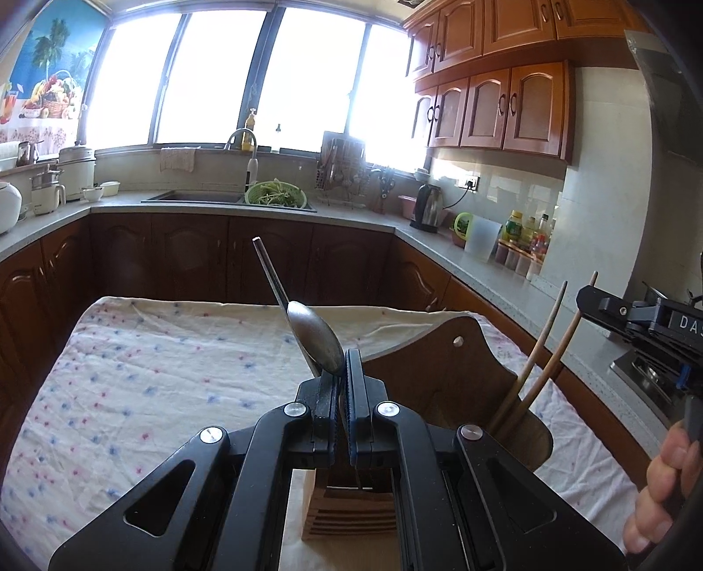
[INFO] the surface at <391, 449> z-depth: 66 millimeters
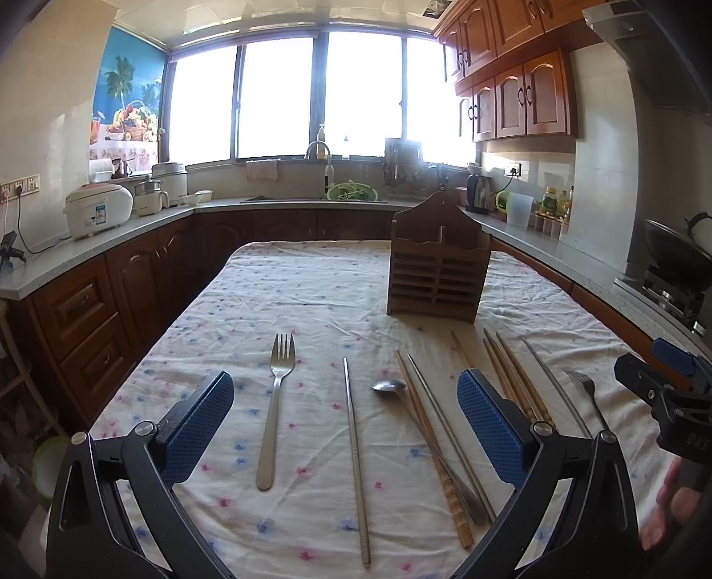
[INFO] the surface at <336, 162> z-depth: 1755 millimeters
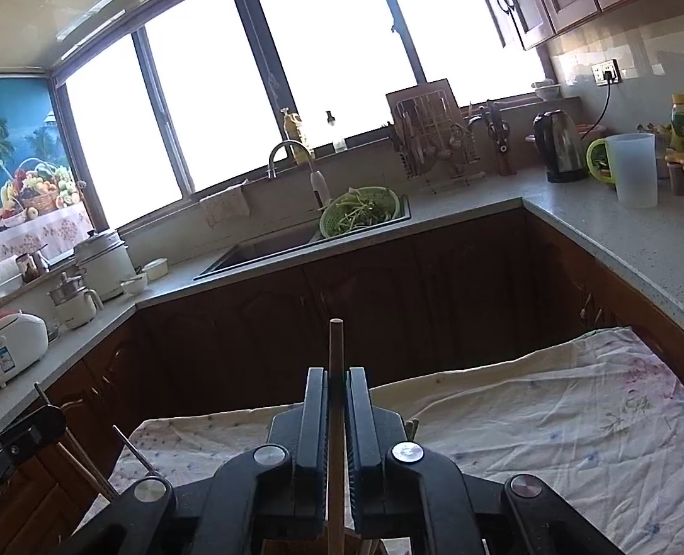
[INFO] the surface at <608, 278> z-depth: 594 millimeters
